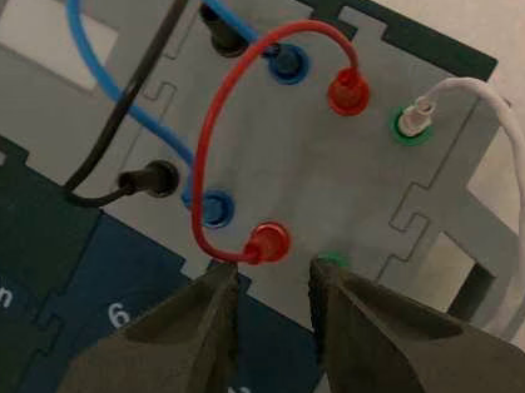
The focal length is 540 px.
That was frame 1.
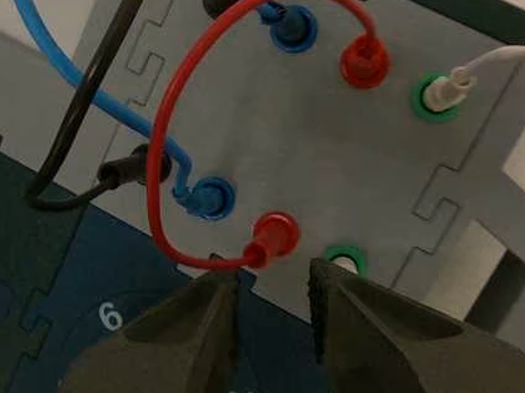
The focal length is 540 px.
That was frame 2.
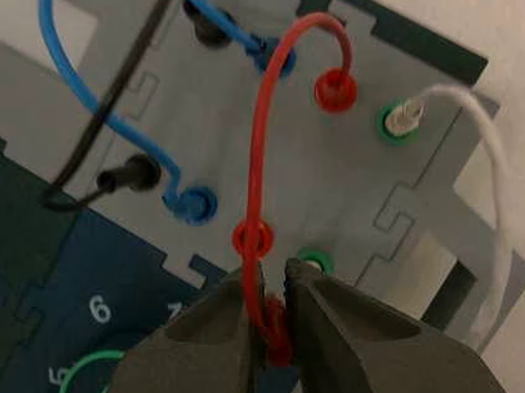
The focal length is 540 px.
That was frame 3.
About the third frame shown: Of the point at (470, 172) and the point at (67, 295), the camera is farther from the point at (470, 172).
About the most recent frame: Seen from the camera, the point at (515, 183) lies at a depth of 25.5 centimeters.
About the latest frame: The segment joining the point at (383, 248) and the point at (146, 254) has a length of 8.5 centimeters.
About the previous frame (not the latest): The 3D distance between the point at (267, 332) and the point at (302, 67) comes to 8.5 centimeters.
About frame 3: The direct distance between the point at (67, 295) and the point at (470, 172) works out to 18.9 centimeters.
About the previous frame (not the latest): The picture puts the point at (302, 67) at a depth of 16.1 centimeters.
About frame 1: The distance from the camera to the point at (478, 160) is 17.8 centimeters.
